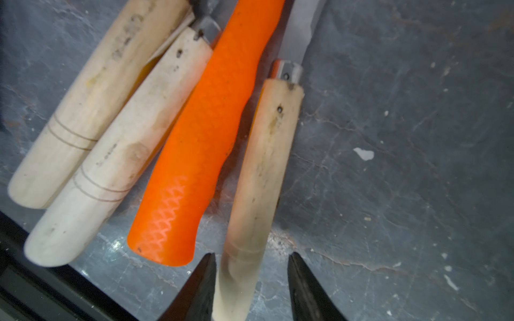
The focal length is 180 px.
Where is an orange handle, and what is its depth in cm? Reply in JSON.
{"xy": [179, 193], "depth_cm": 7.7}
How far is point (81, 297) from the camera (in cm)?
13.2
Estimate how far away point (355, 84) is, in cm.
9.4
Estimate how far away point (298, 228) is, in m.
0.112
